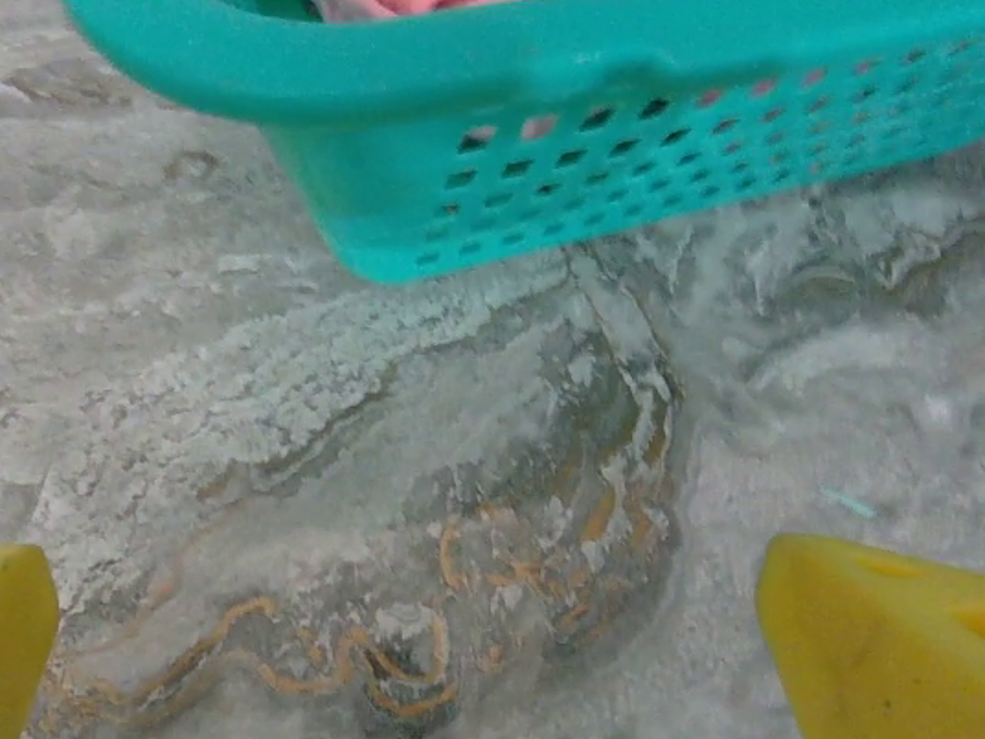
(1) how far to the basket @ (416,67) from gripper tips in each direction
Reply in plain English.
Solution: To get to the basket @ (416,67): 1 mm to the right, 62 mm up and 13 mm forward.
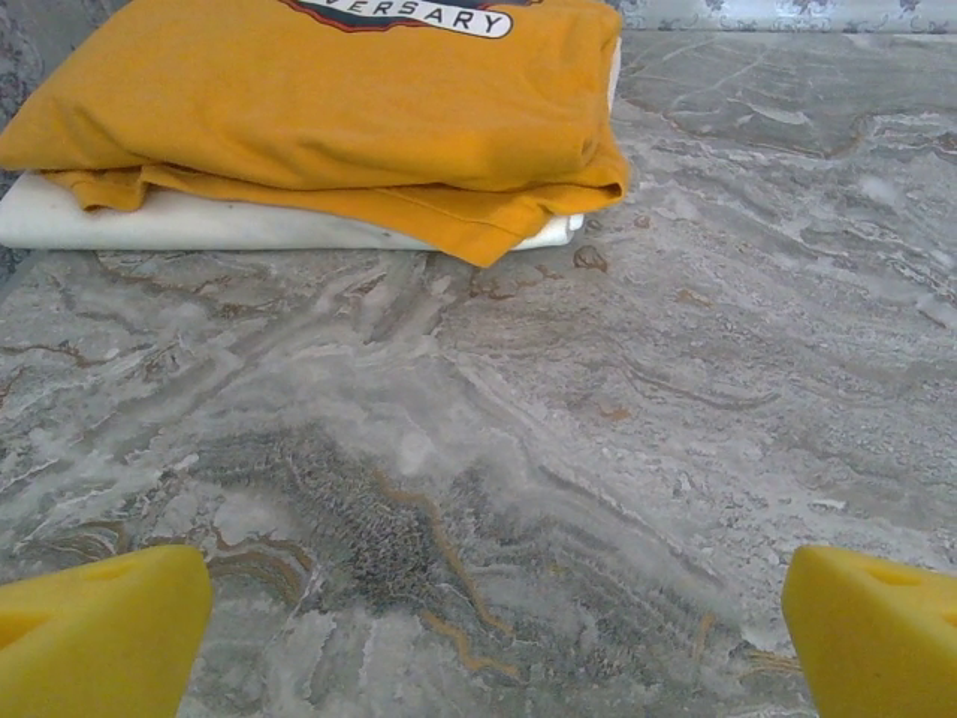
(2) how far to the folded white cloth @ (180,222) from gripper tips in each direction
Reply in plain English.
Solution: To get to the folded white cloth @ (180,222): 129 mm to the left, 20 mm up and 171 mm forward.
